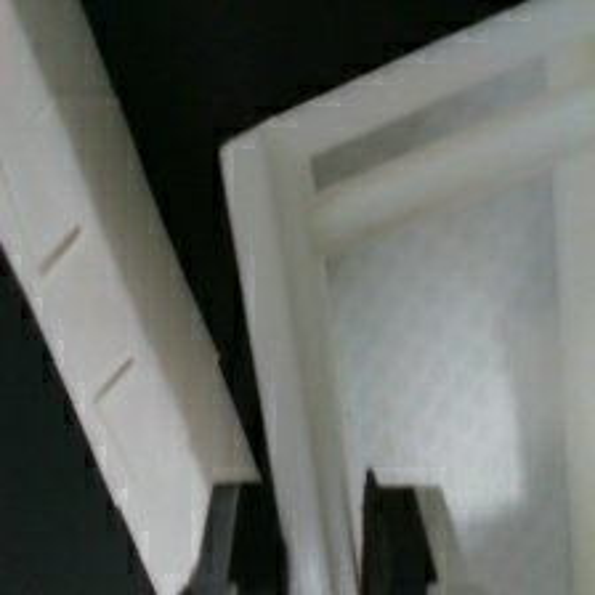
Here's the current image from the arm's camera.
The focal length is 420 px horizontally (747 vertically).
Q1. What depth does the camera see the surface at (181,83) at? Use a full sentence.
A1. The scene depth at the surface at (181,83) is 11.5 cm.

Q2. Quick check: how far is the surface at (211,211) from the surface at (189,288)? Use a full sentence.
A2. The distance from the surface at (211,211) to the surface at (189,288) is 1.5 cm.

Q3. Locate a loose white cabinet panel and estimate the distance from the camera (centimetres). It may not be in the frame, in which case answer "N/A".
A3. (107,320), 9.5 cm

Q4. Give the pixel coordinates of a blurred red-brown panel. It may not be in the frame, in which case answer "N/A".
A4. N/A

